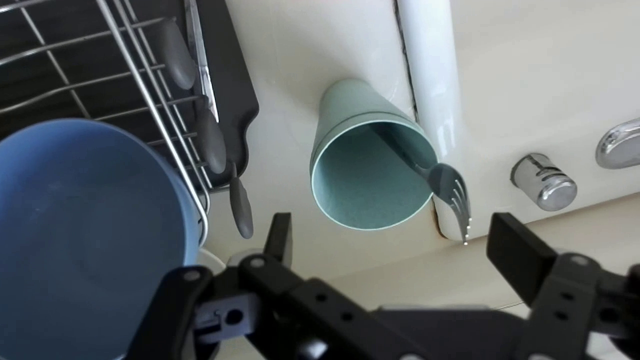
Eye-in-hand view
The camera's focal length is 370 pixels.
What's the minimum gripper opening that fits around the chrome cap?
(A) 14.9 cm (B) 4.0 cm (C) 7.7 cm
B
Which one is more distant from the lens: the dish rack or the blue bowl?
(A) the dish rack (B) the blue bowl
B
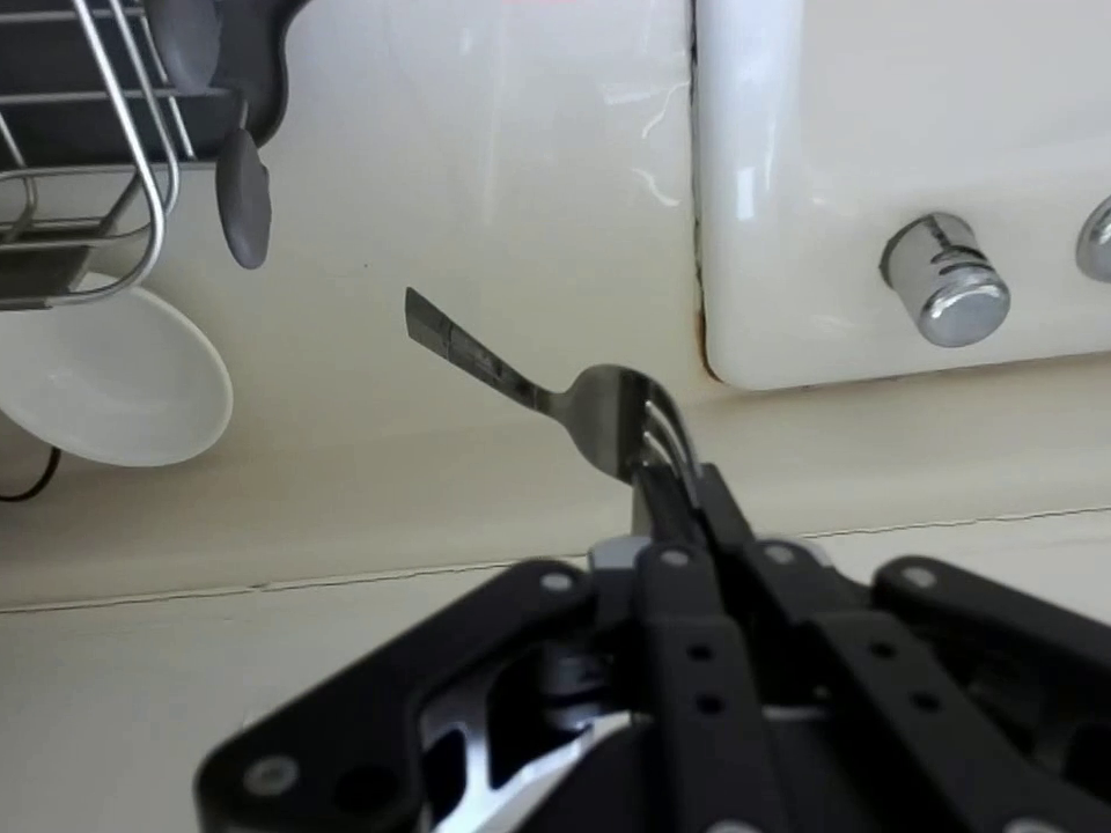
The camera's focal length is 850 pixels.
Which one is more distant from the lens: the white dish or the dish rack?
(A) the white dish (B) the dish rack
A
